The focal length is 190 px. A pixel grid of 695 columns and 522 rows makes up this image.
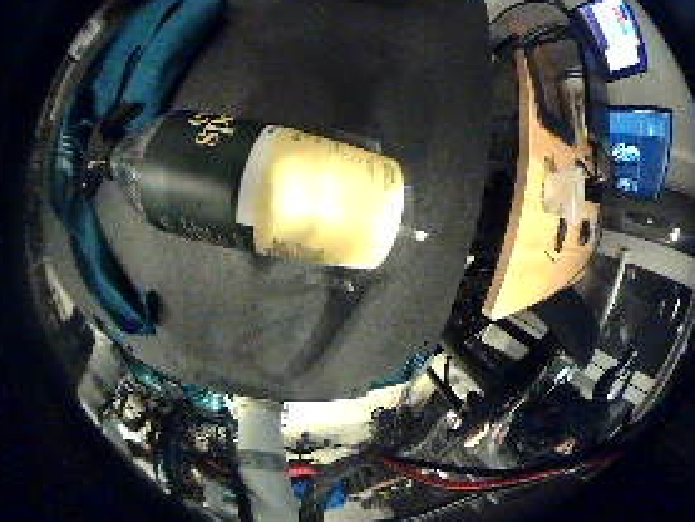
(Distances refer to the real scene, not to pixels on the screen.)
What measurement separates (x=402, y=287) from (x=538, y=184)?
354mm

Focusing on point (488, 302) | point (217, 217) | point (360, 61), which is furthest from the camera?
point (488, 302)

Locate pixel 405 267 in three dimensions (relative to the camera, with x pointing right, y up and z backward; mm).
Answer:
(61, -8, -196)

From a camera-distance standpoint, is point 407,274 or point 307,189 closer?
point 307,189

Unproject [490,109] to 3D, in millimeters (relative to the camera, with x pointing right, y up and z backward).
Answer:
(186, 189, -144)

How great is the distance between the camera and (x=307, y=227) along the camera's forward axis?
0.268ft

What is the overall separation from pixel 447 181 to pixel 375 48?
163 mm

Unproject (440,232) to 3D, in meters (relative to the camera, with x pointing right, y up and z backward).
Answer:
(0.103, 0.029, -0.190)

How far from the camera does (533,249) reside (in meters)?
0.279

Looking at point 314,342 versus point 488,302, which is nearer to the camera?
point 314,342

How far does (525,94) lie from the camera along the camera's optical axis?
0.155 meters

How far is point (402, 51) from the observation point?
0.108 m

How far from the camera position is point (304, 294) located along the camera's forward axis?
0.185 metres

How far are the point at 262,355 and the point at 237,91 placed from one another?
266mm

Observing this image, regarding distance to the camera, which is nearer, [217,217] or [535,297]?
[217,217]

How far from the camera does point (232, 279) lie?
0.167 metres

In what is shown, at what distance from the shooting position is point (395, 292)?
0.670ft

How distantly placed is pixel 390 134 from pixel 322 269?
0.143m

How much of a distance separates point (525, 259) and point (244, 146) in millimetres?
459

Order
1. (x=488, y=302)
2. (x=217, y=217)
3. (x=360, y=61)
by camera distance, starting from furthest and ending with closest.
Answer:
(x=488, y=302)
(x=360, y=61)
(x=217, y=217)

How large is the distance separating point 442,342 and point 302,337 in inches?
34.69

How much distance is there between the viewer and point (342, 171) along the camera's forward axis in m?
0.076

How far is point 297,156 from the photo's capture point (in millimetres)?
72
